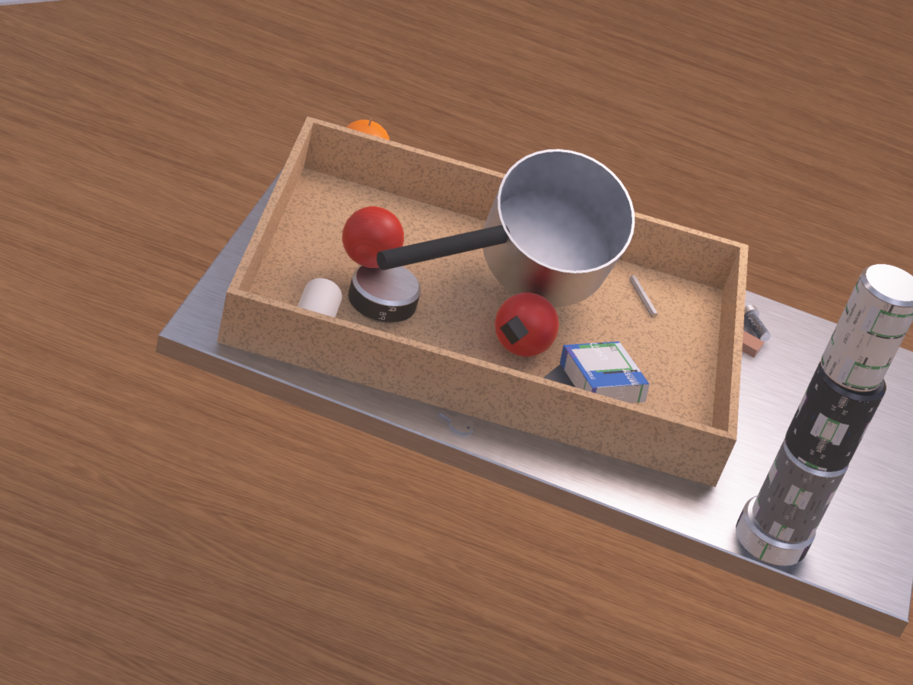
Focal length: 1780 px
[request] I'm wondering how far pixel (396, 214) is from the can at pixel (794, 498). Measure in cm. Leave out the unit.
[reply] 69
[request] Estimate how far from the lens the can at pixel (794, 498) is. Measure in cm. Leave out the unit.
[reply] 192
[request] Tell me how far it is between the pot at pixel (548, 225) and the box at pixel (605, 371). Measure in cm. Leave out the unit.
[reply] 24
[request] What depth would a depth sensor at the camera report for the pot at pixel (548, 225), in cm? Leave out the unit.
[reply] 223
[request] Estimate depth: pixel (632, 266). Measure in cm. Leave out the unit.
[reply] 236
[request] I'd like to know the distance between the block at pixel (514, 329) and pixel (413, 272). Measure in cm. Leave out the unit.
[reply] 21
